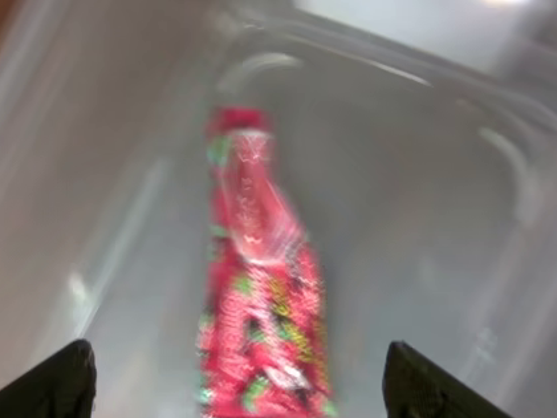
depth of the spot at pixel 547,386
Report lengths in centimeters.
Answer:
Roughly 17.1 cm.
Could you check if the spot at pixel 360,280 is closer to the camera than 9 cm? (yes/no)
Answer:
No.
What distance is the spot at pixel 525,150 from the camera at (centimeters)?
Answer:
Roughly 18.4 cm.
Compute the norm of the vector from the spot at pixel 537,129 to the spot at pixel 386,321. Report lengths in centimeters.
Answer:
Roughly 9.9 cm.
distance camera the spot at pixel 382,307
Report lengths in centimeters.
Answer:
Roughly 18.9 cm.
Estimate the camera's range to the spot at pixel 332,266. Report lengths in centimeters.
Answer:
Roughly 19.6 cm.
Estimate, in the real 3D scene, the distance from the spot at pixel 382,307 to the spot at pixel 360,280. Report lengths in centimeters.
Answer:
Roughly 1.4 cm.
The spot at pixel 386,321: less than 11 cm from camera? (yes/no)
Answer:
No.
